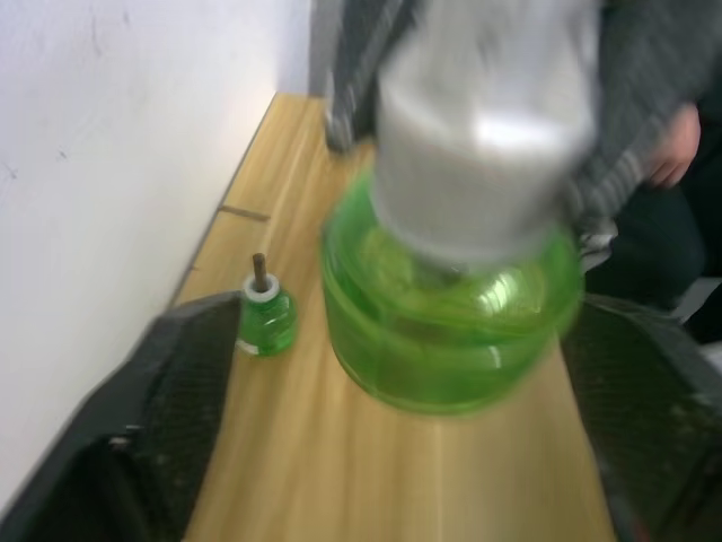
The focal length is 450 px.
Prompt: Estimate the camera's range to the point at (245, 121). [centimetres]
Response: It's 44.2 centimetres away.

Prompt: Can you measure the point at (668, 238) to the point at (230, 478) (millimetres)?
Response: 893 millimetres

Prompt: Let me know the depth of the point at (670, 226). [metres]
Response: The camera is 0.830 metres from the point at (670, 226).

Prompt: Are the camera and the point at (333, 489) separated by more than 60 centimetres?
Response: No

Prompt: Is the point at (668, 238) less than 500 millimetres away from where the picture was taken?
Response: No

